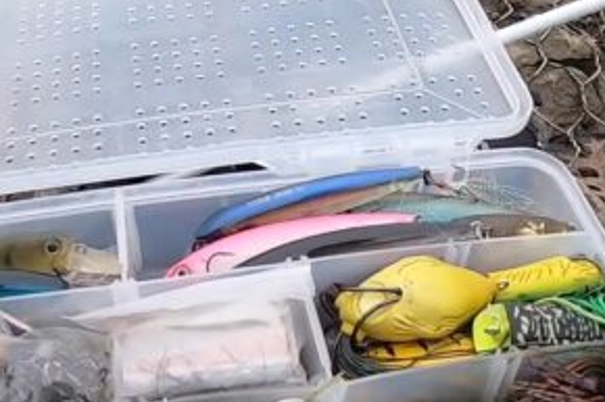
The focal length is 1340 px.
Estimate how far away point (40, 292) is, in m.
0.464
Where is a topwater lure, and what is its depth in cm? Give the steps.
Position in the image: (407, 238)
Edges: (240, 263), (553, 221)
Span in pixels = √((553 - 240)² + (263 - 221)²) = 316 px
Actual span ≈ 11.4 cm
Distance = focal length · actual span / span in pixels = 1340 · 11.4 / 316 = 48.3 cm
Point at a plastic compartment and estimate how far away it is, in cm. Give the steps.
Position in the image: (192, 205)
Edges: (126, 225), (576, 184)
Span in pixels = √((576 - 126)² + (225 - 184)²) = 452 px
Actual span ≈ 17.2 cm
Distance = focal length · actual span / span in pixels = 1340 · 17.2 / 452 = 51.0 cm
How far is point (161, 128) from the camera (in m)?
0.503
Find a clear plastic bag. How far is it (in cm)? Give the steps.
Position in the image: (207, 350)
Edges: (113, 359), (299, 340)
Span in pixels = √((299 - 113)² + (359 - 340)²) = 187 px
Actual span ≈ 6.2 cm
Distance = focal length · actual span / span in pixels = 1340 · 6.2 / 187 = 44.4 cm
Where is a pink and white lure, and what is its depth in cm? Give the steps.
Position in the image: (274, 240)
Edges: (165, 271), (416, 217)
Span in pixels = √((416 - 165)² + (271 - 217)²) = 257 px
Actual span ≈ 9.1 cm
Distance = focal length · actual span / span in pixels = 1340 · 9.1 / 257 = 47.4 cm
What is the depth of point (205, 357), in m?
0.444
